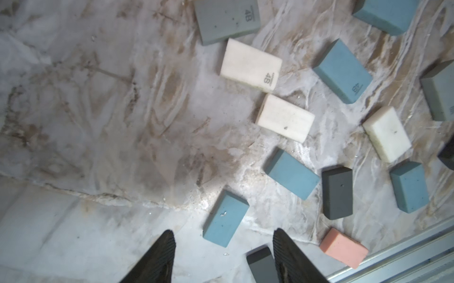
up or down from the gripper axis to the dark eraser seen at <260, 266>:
Down
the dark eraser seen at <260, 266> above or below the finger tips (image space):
Below
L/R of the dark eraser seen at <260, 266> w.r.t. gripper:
Right
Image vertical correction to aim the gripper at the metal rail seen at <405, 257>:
Down
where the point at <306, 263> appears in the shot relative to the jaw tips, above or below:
Below
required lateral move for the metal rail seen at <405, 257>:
Right
